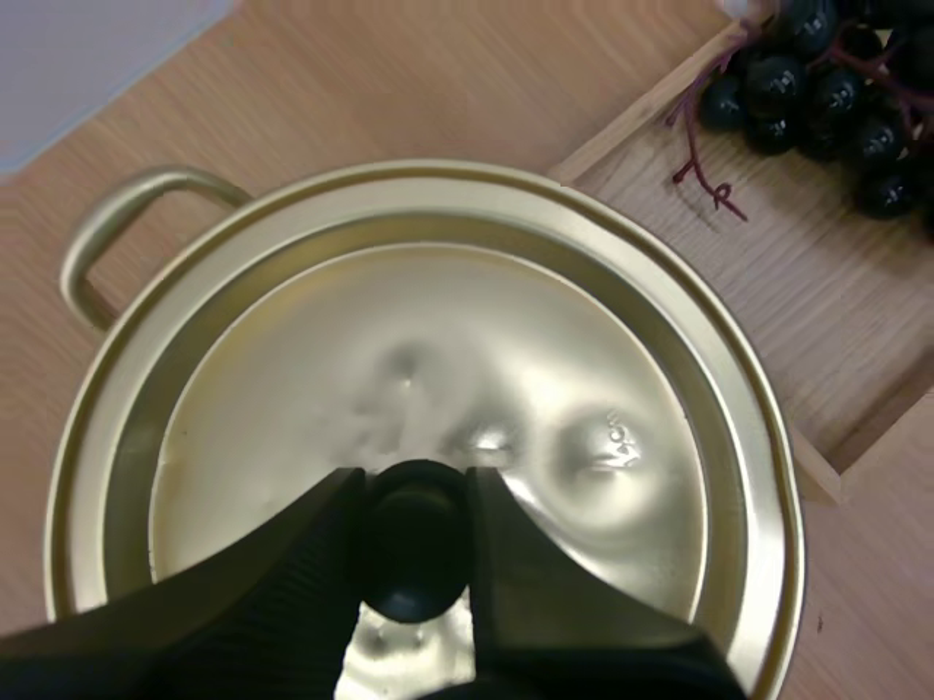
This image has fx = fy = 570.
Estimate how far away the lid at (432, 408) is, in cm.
14.0
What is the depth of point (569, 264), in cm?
14.5
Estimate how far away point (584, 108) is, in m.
0.239
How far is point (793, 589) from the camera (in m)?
0.135
